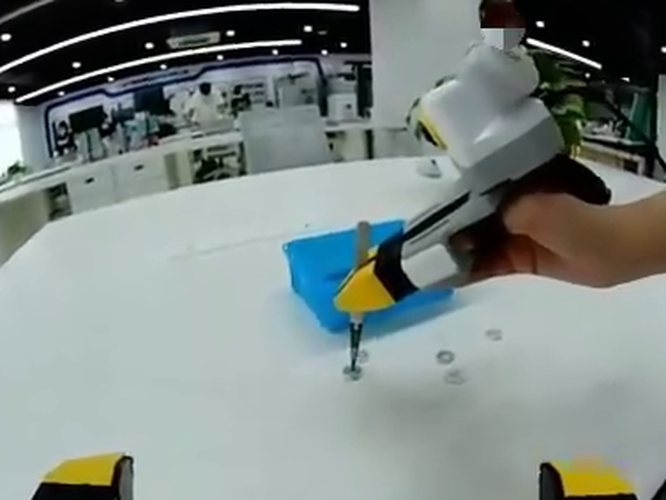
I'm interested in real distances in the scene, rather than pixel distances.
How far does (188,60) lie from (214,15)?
79.7 cm

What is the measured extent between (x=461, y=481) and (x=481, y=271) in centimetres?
13.8

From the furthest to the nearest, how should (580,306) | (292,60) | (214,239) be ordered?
1. (292,60)
2. (214,239)
3. (580,306)

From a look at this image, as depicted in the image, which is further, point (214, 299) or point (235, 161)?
point (235, 161)

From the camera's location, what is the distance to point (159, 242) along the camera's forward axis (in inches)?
24.11

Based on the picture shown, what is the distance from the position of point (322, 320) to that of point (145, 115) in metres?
5.407

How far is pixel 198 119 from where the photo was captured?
15.698 feet

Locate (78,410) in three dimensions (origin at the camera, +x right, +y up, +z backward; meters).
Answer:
(-0.222, -0.133, -0.245)

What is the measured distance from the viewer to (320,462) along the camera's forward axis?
8.30 inches

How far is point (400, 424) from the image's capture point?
236 mm

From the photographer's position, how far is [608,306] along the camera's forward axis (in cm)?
34.4

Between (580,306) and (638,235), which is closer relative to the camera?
(638,235)

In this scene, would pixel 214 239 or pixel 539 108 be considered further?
pixel 214 239

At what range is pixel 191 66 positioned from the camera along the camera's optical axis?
4.628 metres

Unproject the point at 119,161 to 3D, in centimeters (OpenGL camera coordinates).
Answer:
(-151.1, 65.2, -228.7)

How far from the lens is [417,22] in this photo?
8.989ft

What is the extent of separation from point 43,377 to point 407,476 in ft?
1.166

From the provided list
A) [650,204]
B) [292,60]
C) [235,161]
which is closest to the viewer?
[650,204]

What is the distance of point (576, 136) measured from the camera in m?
0.646

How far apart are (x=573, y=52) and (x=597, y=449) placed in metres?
5.397

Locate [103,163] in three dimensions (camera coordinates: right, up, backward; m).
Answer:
(-1.633, 0.647, -2.252)

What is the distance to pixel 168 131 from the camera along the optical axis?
4.708 meters

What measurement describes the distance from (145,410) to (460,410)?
24.5cm
